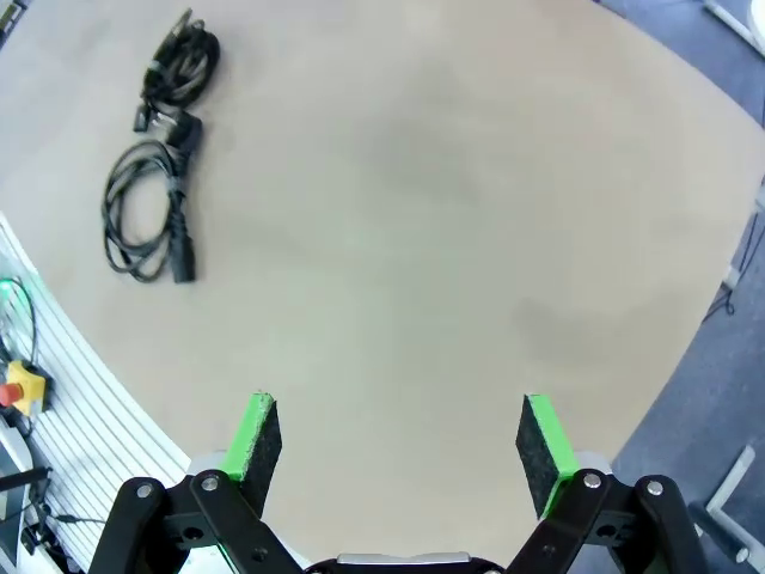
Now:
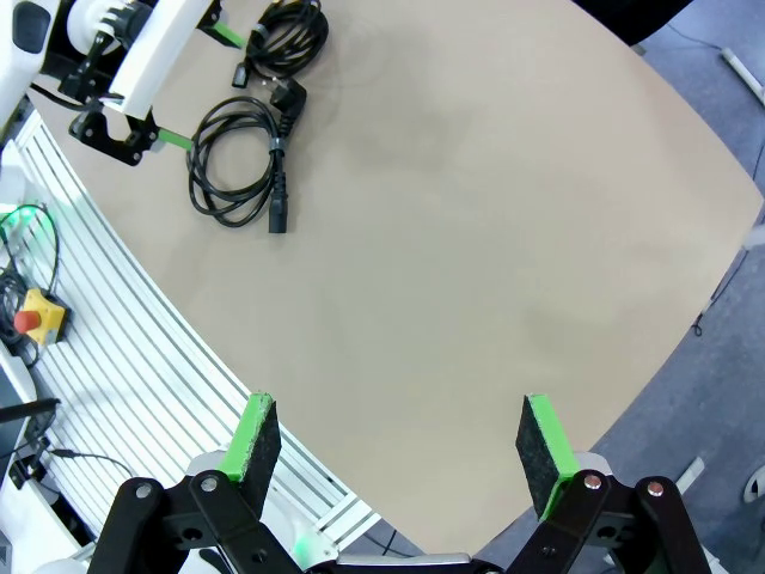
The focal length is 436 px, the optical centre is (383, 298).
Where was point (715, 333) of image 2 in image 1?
[749, 307]
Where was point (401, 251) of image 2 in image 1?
[314, 282]
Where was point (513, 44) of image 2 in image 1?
[421, 16]
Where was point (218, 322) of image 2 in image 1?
[147, 383]
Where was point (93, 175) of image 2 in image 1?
[33, 246]
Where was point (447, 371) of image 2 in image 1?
[387, 417]
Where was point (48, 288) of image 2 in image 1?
[31, 359]
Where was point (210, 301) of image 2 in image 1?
[138, 363]
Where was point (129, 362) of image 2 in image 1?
[106, 427]
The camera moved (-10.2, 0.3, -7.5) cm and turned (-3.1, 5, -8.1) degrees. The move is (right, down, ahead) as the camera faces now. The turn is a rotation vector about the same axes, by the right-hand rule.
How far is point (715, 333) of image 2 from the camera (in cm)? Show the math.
In image 1: (749, 307)
Lens distortion: too large to triangulate
Depth by eye: about 120.6 cm
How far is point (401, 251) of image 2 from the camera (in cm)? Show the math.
In image 1: (314, 282)
Lens distortion: small
Corrected for the turn = (314, 282) rotated by (3.1, -5, 8.1) degrees = (279, 245)
Disparity in x = 279 - 401 = -122 px
Pixels from centre = 279 - 383 = -104 px
Depth = (focal length * move right - pixels from centre * move ahead) / disparity = (436 * (-10.2) - (-104) * (-7.5)) / (-122) = (-4447.2 - 780) / (-122) = -5227.2 / (-122) = 42.8 cm
